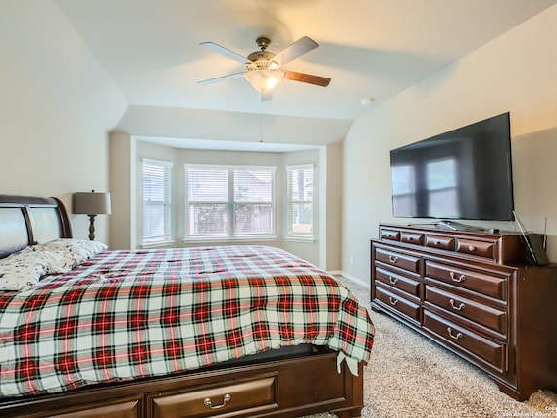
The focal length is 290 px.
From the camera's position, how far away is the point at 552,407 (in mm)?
1893

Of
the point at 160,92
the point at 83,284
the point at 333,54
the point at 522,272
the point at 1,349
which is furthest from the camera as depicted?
the point at 160,92

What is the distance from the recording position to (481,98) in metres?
2.72

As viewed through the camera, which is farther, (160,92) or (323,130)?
(323,130)

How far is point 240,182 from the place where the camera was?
19.2 feet

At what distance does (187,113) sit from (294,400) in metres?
3.93

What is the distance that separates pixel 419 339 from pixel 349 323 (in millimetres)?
1535

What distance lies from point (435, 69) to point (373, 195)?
1.81 metres

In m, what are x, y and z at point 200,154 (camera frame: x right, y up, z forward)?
(-1.52, 1.06, 5.62)

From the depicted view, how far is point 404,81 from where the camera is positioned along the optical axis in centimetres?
339

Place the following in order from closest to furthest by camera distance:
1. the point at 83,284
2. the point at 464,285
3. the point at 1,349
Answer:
1. the point at 1,349
2. the point at 83,284
3. the point at 464,285

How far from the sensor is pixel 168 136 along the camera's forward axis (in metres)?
4.69

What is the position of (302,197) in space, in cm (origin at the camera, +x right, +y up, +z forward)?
(48, 23, 586)

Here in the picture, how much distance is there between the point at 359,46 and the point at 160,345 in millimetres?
2784

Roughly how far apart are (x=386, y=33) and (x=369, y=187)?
237 centimetres

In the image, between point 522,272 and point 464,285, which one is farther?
point 464,285

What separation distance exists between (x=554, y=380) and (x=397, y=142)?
273cm

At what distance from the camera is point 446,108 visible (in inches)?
122

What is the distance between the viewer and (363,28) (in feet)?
7.77

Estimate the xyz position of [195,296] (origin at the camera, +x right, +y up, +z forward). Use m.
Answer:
(-0.45, -0.48, 1.57)

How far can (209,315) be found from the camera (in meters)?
1.56

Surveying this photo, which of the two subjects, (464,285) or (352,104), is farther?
(352,104)

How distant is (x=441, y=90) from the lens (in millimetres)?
3135
